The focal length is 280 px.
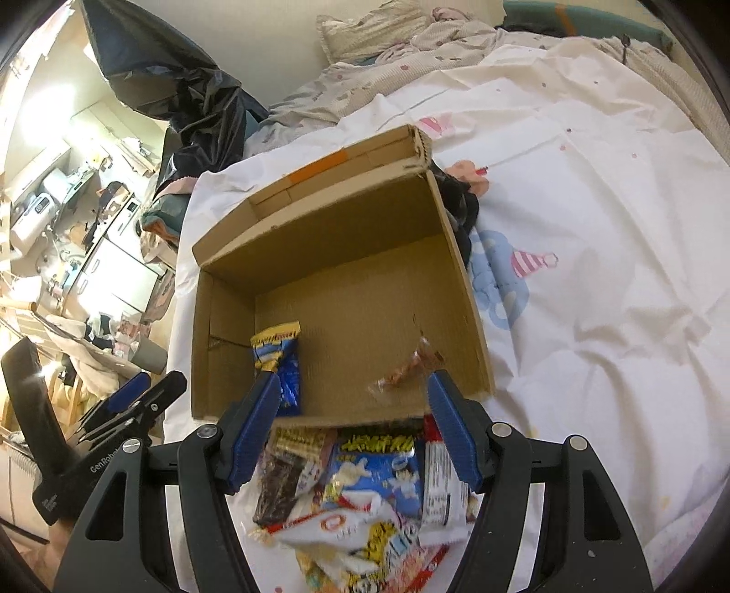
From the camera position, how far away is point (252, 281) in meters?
0.351

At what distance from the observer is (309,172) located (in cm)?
39.5

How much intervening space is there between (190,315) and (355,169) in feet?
1.295

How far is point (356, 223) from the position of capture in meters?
0.271

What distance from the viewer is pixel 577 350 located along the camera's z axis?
186 millimetres

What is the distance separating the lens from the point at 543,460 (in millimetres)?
61

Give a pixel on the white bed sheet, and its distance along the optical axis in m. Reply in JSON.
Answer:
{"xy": [593, 274], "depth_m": 0.196}

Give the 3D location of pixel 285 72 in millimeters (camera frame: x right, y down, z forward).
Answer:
(-371, -1262, 1118)

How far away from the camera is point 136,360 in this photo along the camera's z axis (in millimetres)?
1334

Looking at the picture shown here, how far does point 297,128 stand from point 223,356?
816mm

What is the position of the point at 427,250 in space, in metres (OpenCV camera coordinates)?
(0.081, -0.059, 0.299)

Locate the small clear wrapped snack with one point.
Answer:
[406, 367]

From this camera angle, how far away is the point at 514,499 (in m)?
0.047

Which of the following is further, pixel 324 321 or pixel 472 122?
pixel 472 122

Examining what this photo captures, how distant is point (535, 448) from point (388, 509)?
0.123 m

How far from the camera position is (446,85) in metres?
0.527

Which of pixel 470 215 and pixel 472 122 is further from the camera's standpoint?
pixel 472 122

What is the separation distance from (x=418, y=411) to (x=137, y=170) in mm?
3446

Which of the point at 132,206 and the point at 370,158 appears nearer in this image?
the point at 370,158
